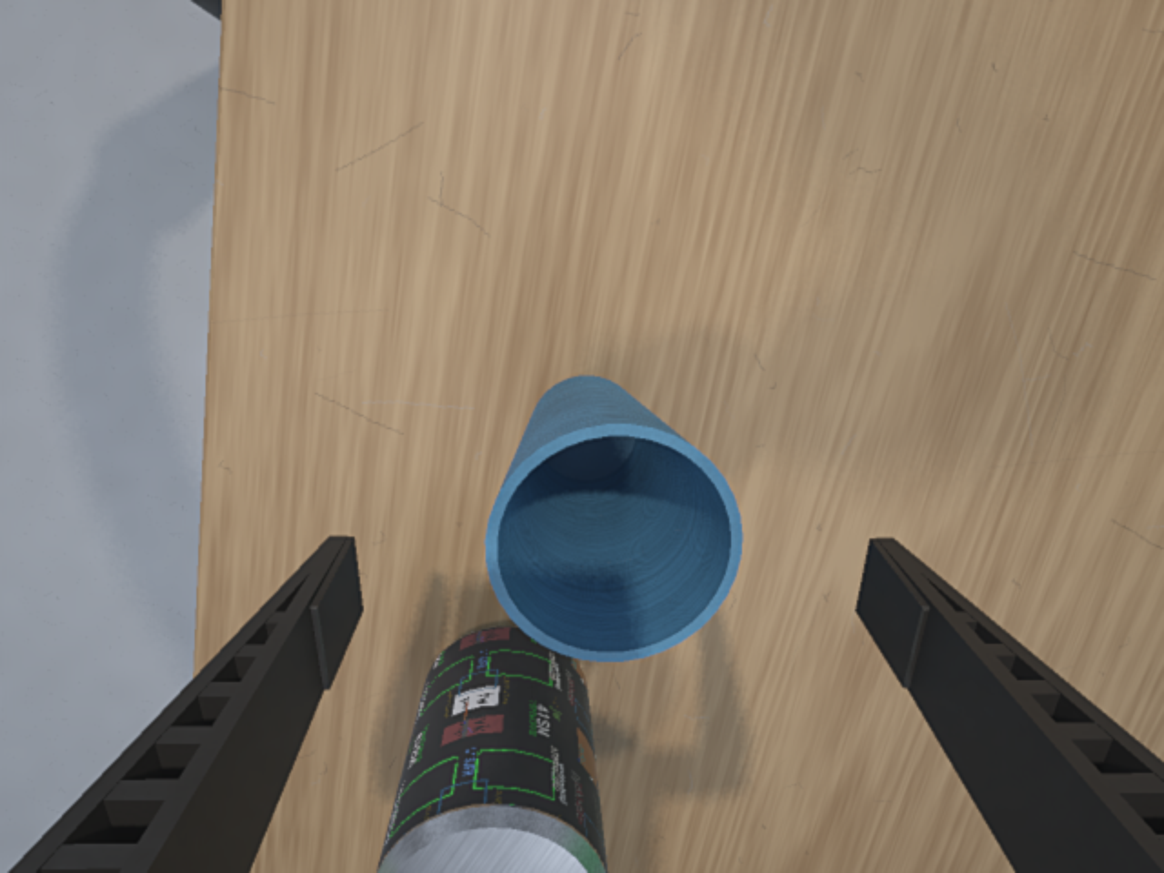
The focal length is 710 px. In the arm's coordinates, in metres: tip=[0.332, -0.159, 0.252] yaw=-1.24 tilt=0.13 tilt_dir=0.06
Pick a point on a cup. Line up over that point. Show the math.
Cup: at (610, 528)
Spot straight below the gripper: (574, 398)
Error right in the image ≈ 0.011 m
Error up in the image ≈ -0.038 m
Image right, in the arm's axes = (cos(yaw), sin(yaw)) = (cos(-1.24), sin(-1.24)) = (0.325, -0.946)
Image up, in the arm's axes = (-sin(yaw), cos(yaw)) = (0.946, 0.325)
Move = error right × image right + error up × image up = 0.011 × (0.325, -0.946) + (-0.038) × (0.946, 0.325) = (-0.032, -0.023) m
Target = tip + move = (0.332, -0.159) + (-0.032, -0.023) = (0.300, -0.182) m
Distance to move = √((-0.032)² + (-0.023)²) = 0.039 m
Lined up before the move (within 0.02 m)? 0.039 ≥ 0.02, so no
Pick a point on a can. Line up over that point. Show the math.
Can: at (499, 764)
Spot straight below the gripper: (574, 398)
Error right in the image ≈ -0.027 m
Error up in the image ≈ -0.102 m
Image right, in the arm's axes = (cos(yaw), sin(yaw)) = (cos(-1.24), sin(-1.24)) = (0.325, -0.946)
Image up, in the arm's axes = (-sin(yaw), cos(yaw)) = (0.946, 0.325)
Move = error right × image right + error up × image up = -0.027 × (0.325, -0.946) + (-0.102) × (0.946, 0.325) = (-0.105, -0.008) m
Target = tip + move = (0.332, -0.159) + (-0.105, -0.008) = (0.227, -0.167) m
Distance to move = √((-0.105)² + (-0.008)²) = 0.105 m
Lined up before the move (within 0.02 m)? 0.105 ≥ 0.02, so no
